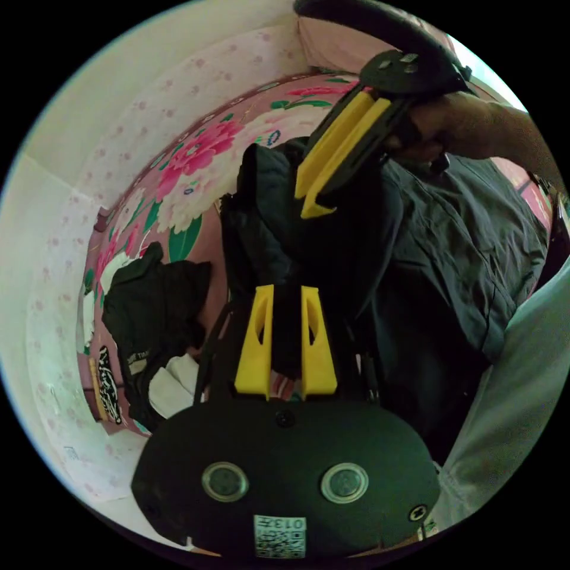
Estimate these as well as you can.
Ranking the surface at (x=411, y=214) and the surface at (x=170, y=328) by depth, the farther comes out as the surface at (x=170, y=328).
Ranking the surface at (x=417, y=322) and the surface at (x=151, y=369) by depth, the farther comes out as the surface at (x=151, y=369).
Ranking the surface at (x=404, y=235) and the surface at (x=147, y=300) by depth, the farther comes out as the surface at (x=147, y=300).
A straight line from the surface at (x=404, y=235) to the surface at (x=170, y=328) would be 48.6 cm long.
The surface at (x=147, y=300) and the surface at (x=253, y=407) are 49.9 cm apart.
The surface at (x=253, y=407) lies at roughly 4.9 cm from the camera.
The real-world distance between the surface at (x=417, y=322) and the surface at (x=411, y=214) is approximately 16.2 cm.
